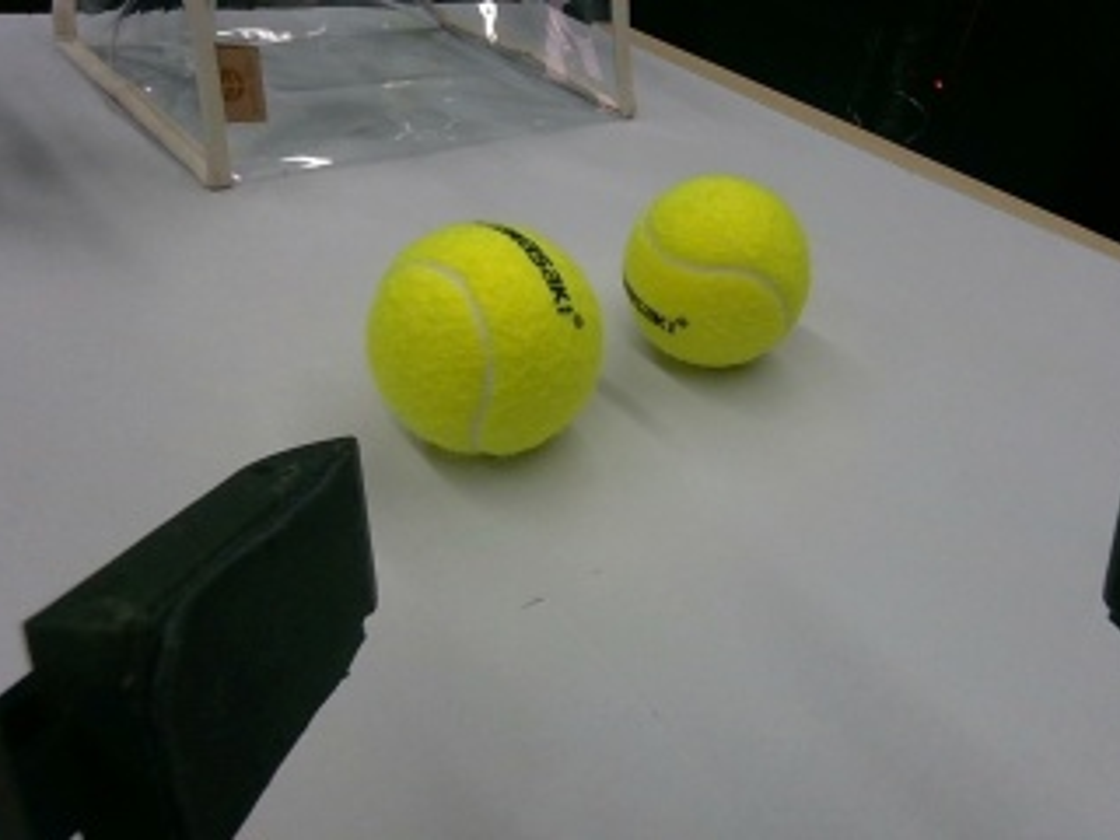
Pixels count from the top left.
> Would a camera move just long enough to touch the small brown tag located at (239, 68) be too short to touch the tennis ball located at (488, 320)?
No.
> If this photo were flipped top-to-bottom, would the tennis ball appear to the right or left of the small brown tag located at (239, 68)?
Right.
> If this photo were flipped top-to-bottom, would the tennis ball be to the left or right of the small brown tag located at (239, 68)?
Right.
